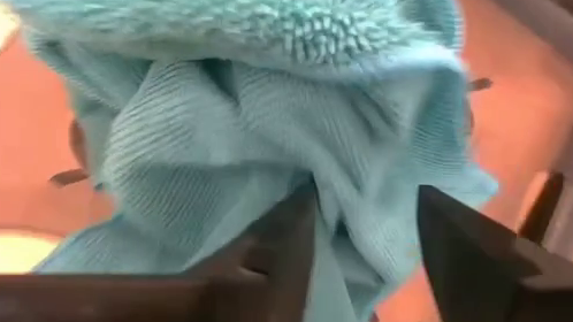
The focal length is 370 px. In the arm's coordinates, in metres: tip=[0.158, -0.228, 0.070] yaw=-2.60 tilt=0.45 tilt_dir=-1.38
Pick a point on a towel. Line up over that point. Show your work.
Towel: at (249, 44)
Spot straight below the gripper: (360, 194)
Error right in the image ≈ -0.034 m
Error up in the image ≈ 0.040 m
Image right, in the arm's axes = (cos(yaw), sin(yaw)) = (cos(-2.60), sin(-2.60)) = (-0.857, -0.516)
Image up, in the arm's axes = (-sin(yaw), cos(yaw)) = (0.516, -0.857)
Move = error right · image right + error up · image up = -0.034 · (-0.857, -0.516) + 0.040 · (0.516, -0.857) = (0.050, -0.017) m
New position = tip + move = (0.158, -0.228) + (0.050, -0.017) = (0.208, -0.245) m
Length of the move = √(0.050² + (-0.017)²) = 0.053 m
Lined up before the move (within 0.02 m)? 0.053 ≥ 0.02, so no
